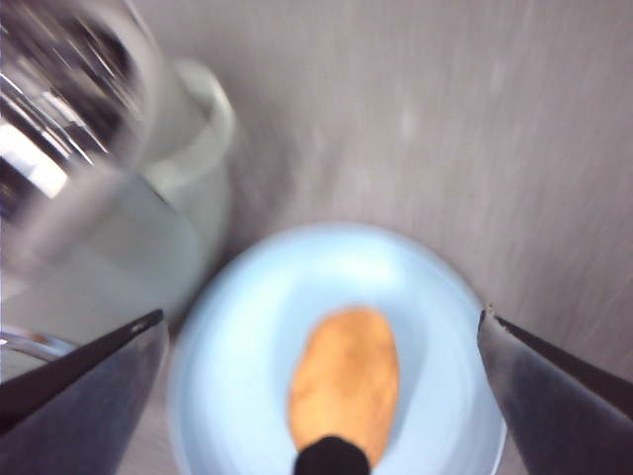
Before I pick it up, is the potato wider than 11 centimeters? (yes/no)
No
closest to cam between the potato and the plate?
Going with the potato.
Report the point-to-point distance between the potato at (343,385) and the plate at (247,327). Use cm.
Around 9.9 centimeters.
